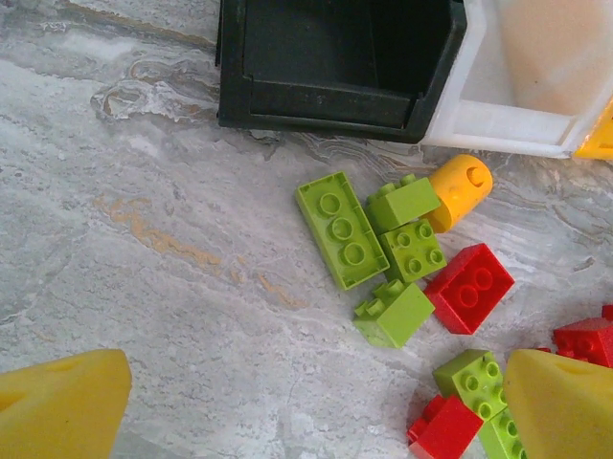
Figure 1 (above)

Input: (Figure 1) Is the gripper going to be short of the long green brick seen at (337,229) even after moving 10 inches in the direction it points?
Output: No
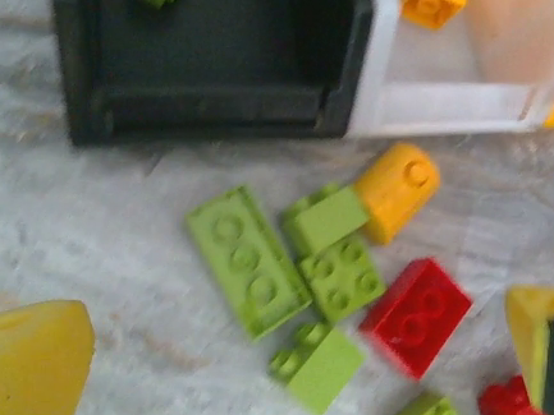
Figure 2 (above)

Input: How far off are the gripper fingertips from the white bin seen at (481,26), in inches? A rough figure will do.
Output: Roughly 10 inches
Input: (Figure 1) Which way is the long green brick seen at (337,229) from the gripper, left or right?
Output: Right
